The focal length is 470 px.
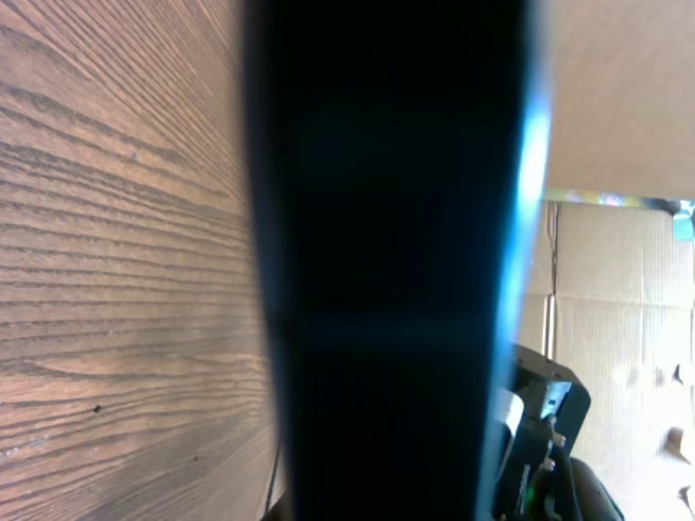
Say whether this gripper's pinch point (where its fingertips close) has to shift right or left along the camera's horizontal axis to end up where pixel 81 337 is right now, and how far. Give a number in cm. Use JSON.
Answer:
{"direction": "left", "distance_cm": 12.6}

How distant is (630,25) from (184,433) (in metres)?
0.588

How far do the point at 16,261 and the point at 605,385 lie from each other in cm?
105.7

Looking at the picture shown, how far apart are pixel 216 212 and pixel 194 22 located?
4.84 inches

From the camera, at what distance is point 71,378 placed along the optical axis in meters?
0.217

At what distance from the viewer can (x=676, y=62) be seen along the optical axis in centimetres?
53.5

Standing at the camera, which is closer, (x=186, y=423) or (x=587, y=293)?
(x=186, y=423)

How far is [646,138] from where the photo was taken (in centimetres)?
71.4

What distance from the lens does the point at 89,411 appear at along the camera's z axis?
23.0 cm

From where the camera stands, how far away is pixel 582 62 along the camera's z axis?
561 millimetres

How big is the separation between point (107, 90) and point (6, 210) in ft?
0.250

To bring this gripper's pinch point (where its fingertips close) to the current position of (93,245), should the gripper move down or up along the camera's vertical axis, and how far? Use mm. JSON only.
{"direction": "up", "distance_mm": 41}

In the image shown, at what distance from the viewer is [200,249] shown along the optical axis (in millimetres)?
328

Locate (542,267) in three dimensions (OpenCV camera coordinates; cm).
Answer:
(43.8, 1.5, 102.0)

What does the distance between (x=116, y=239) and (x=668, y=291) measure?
1096 mm

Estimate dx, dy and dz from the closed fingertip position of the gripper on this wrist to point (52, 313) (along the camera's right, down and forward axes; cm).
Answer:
(-12.8, -1.2, 10.8)

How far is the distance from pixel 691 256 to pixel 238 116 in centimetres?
104.1

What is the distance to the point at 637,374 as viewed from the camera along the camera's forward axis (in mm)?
947

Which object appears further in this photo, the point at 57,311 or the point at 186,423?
the point at 186,423

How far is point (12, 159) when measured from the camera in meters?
0.179

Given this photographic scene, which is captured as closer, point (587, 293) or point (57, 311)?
point (57, 311)

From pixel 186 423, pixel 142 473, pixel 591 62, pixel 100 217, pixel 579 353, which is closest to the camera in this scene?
pixel 100 217

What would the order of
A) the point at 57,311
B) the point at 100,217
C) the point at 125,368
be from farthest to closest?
the point at 125,368 → the point at 100,217 → the point at 57,311

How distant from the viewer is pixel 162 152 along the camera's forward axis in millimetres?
273

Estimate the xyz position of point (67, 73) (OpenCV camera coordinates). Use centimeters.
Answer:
(-11.3, -7.6, 20.0)

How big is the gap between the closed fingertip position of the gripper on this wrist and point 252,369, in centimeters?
37.5

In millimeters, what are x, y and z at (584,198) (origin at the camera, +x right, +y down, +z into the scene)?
(537, -140, 1018)
